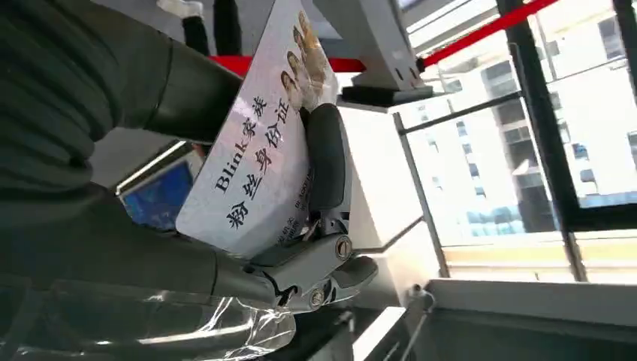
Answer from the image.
The range from the camera to pixel (536, 307) is 2.95 metres.
The distance from the camera to pixel (573, 205) comes out to 2.94 metres.
Depth comparison of pixel (535, 92) and pixel (223, 40): the farther is pixel (535, 92).
Pixel (578, 318) sits 2.73 metres from the camera.
Pixel (381, 297) sits 3.32 metres from the camera.
The range from the camera to pixel (551, 321) is 2.85 metres.
The segment joining pixel (223, 40) and pixel (535, 92) has a length of 2.76 metres.
